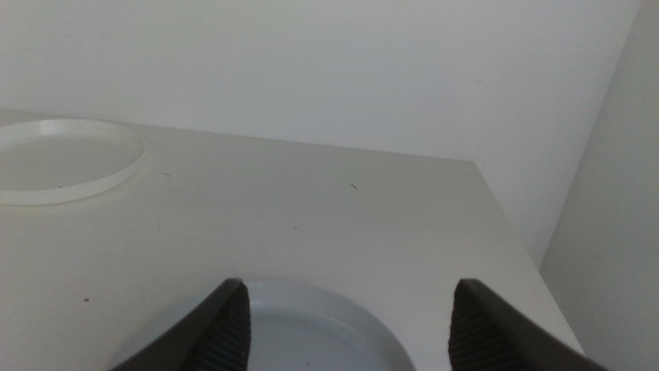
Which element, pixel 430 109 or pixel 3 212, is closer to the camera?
pixel 3 212

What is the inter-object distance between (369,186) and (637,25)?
37.6cm

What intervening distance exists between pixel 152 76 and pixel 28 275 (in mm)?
329

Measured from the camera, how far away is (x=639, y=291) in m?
0.517

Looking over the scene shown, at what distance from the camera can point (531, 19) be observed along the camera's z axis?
1.869ft

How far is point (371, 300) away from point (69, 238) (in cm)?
26.3

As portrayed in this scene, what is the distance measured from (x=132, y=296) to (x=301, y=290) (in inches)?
4.98

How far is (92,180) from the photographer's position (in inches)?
19.41

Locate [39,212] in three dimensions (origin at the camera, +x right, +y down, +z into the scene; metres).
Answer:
(-0.267, 0.026, 0.430)

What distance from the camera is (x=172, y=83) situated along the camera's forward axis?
0.613 metres

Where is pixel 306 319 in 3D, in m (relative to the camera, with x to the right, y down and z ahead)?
(-0.017, 0.098, 0.338)

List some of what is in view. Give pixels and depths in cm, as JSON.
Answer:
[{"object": "grey-blue bowl", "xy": [310, 330], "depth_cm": 33.1}, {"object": "white bowl", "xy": [51, 159], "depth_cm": 52.2}]

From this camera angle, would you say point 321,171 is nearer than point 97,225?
No

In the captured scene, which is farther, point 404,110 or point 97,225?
point 404,110

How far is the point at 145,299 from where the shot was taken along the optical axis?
0.349 metres

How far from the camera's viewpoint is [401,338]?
343mm

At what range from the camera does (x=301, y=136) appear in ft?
2.124

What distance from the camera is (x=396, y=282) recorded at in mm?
401
